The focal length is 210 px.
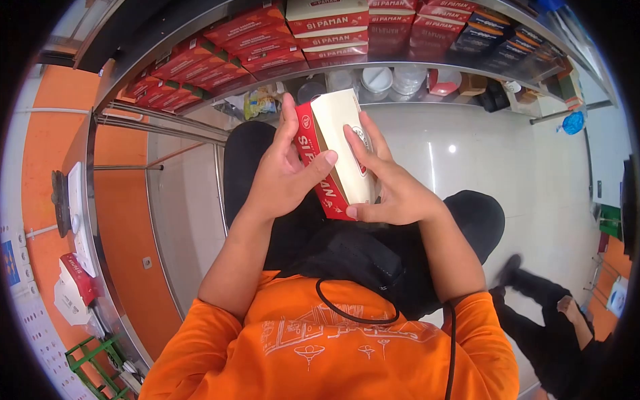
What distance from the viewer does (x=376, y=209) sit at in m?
0.263

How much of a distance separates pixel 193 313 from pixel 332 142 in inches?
12.68

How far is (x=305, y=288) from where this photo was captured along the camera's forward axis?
1.018 feet

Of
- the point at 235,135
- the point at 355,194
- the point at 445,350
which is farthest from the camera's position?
the point at 235,135

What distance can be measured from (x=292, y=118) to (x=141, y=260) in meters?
1.641

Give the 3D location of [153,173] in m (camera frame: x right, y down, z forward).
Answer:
(-1.266, -0.214, 1.205)

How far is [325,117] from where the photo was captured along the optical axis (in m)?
0.230

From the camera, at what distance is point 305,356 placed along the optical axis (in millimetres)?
170

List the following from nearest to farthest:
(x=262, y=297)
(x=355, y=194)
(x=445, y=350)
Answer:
(x=445, y=350)
(x=355, y=194)
(x=262, y=297)

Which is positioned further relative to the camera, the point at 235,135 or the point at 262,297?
the point at 235,135

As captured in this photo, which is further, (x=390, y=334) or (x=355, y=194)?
(x=355, y=194)

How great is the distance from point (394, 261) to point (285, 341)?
24.5cm

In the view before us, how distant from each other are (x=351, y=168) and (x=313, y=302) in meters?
0.201

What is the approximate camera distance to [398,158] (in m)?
1.042

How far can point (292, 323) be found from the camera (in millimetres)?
210

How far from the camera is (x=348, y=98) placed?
0.900 feet

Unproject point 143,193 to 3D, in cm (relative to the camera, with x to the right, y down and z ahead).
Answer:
(-123.1, -6.2, 106.6)

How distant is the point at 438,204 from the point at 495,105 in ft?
3.324

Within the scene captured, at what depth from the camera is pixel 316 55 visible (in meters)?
0.477

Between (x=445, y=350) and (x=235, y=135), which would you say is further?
(x=235, y=135)

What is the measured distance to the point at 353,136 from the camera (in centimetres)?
25.4

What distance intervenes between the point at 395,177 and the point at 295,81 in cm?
81.7

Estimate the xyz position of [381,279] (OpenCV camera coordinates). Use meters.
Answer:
(0.107, 0.136, 0.331)
